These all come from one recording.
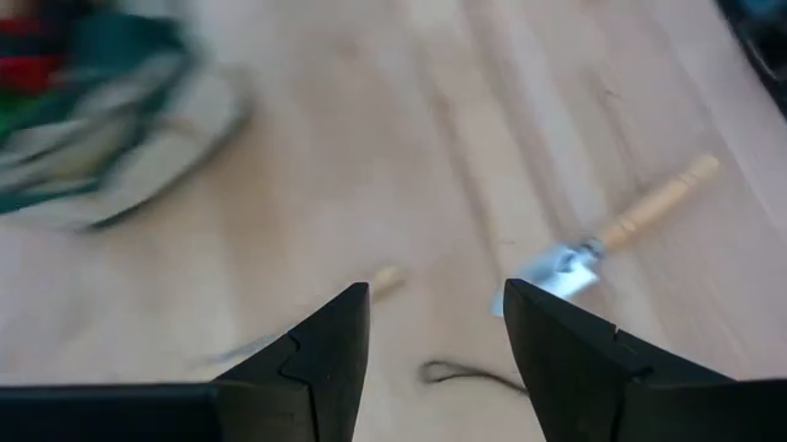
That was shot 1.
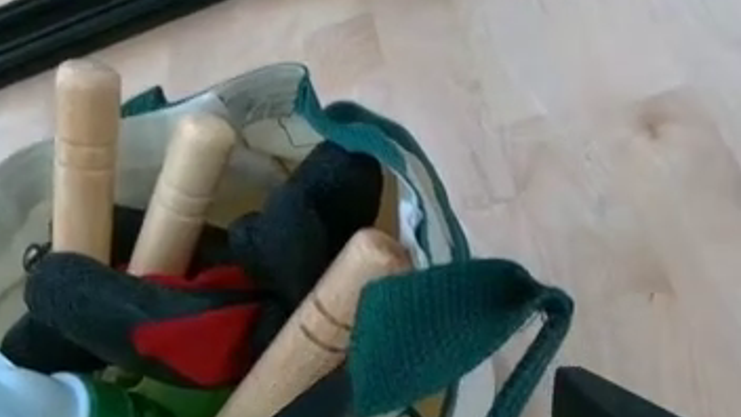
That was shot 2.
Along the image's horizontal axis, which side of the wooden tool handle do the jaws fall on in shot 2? right
